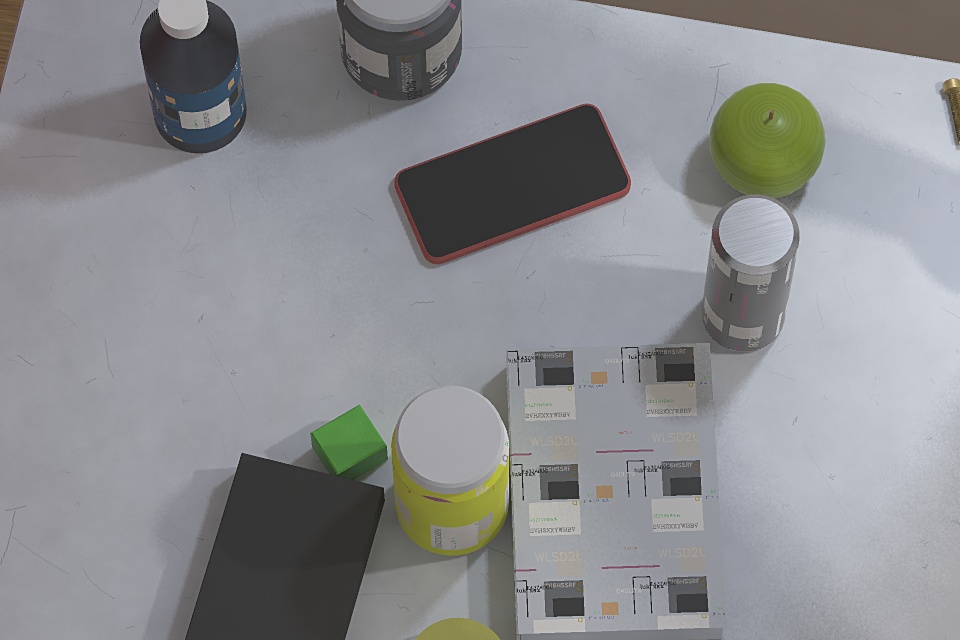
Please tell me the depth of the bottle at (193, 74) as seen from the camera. Depth: 2.35 meters.
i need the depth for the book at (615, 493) I'd say 2.33 meters.
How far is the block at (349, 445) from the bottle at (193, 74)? About 0.25 meters apart.
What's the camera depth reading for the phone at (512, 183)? 2.44 meters.
